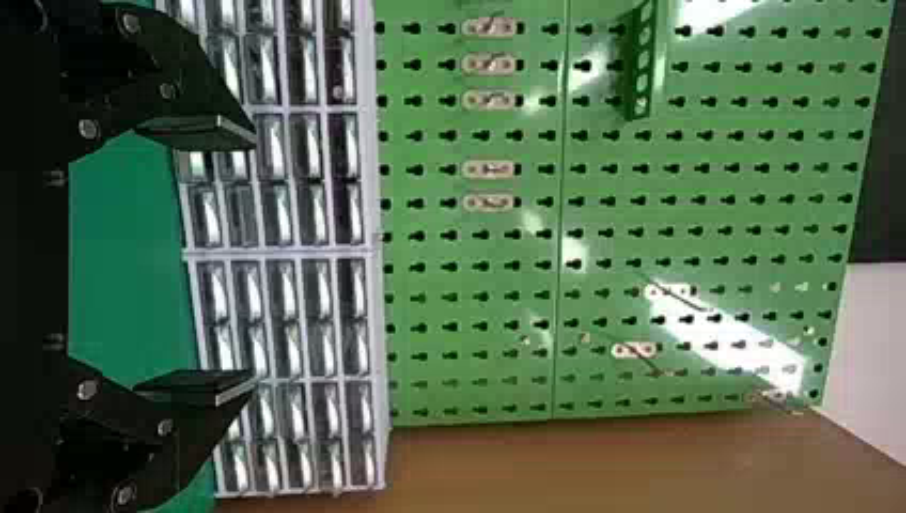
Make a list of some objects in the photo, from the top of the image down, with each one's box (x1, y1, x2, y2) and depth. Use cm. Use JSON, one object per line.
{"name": "green metal pegboard", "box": [378, 0, 891, 425], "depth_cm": 80.7}
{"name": "metal pegboard hook", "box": [746, 389, 806, 417], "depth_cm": 91.9}

